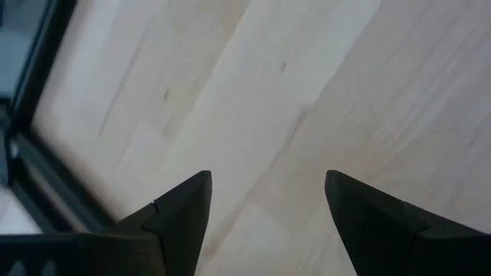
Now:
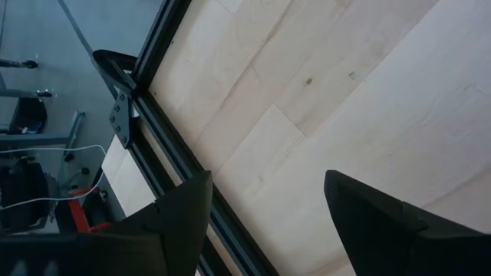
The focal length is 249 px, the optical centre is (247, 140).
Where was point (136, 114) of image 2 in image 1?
[15, 152]
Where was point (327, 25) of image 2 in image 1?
[173, 46]
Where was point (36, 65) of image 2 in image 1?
out of view
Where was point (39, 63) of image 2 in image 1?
out of view
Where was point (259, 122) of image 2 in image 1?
[135, 136]
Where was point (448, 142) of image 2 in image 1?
[266, 123]
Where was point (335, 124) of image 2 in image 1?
[192, 125]
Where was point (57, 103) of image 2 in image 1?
out of view
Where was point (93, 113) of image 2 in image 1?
out of view
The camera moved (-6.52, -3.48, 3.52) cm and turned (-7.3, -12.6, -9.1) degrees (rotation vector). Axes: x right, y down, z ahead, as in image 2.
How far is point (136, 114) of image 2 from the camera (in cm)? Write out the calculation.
Match in image 1: (15, 152)
Lens distortion: small
Without the rotation = (15, 152) rotated by (7.3, 12.6, 9.1) degrees = (102, 93)
Parallax in x = 102 - 136 = -34 px
Pixels from centre = 102 - 247 = -145 px
Depth = (focal length · move right - pixels from centre · move ahead) / parallax = (249 · (-6.52) - (-145) · 3.52) / (-34) = (-1623.48 - (-510.4)) / (-34) = -1113.08 / (-34) = 32.7 cm
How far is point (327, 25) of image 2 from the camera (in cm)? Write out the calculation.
Match in image 1: (173, 46)
Lens distortion: small
Without the rotation = (173, 46) rotated by (7.3, 12.6, 9.1) degrees = (246, 5)
Parallax in x = 246 - 327 = -81 px
Pixels from centre = 246 - 247 = -1 px
Depth = (focal length · move right - pixels from centre · move ahead) / parallax = (249 · (-6.52) - (-1) · 3.52) / (-81) = (-1623.48 - (-3.52)) / (-81) = -1619.96 / (-81) = 20.0 cm
